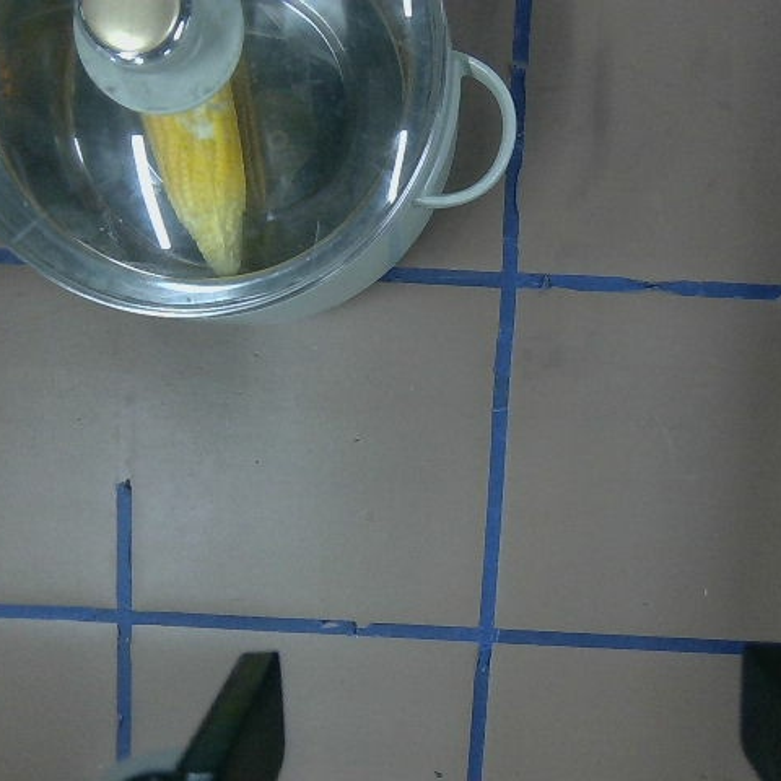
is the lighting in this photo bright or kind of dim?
it's kind of dim, with a few bright reflections on the shiny surfaces.
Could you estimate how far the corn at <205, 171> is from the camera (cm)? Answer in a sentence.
The corn at <205, 171> sits about 39.5 cm away.
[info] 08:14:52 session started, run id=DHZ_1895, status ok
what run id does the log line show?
the run id is DHZ_1895.
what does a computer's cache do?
it keeps recently or often used data close by so it can be fetched faster.
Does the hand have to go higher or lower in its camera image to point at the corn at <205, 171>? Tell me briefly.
Up, in the camera frame.
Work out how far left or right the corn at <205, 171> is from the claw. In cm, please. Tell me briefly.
For the corn at <205, 171>: 14.1 cm to the left.
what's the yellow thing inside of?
a pot with a clear lid
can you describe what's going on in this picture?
a light-coloured pot with a clear lid sits at the top left, and there's an ear of corn inside it. the surface below is brownish grey and marked with a grid of blue tape. dark gripper fingers show at the bottom edge.
